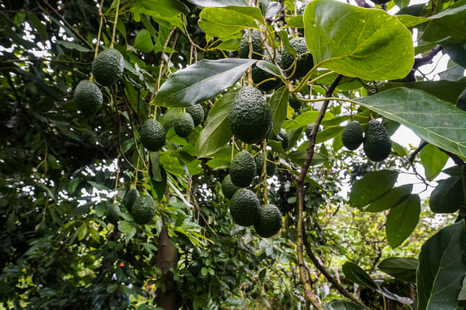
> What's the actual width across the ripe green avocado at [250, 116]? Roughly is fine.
8 centimeters
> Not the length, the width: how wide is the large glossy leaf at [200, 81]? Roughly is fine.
7 centimeters
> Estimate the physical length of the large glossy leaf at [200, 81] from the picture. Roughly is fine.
20 centimeters
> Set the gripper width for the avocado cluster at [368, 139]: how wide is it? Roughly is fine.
14 centimeters
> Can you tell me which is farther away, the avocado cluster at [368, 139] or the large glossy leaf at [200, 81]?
the avocado cluster
